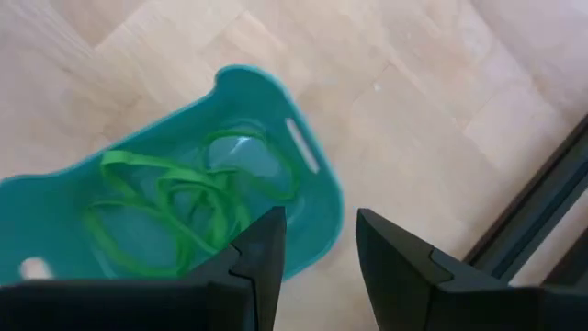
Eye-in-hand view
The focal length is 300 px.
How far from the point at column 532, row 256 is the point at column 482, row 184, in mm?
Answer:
About 56 millimeters
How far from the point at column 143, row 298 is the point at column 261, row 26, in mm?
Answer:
About 209 millimeters
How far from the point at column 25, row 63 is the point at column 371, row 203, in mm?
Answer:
About 249 millimeters
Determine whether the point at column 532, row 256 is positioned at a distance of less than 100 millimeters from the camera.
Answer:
No
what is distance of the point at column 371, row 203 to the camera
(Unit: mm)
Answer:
About 206 millimeters
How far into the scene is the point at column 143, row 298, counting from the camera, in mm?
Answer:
About 35 millimeters
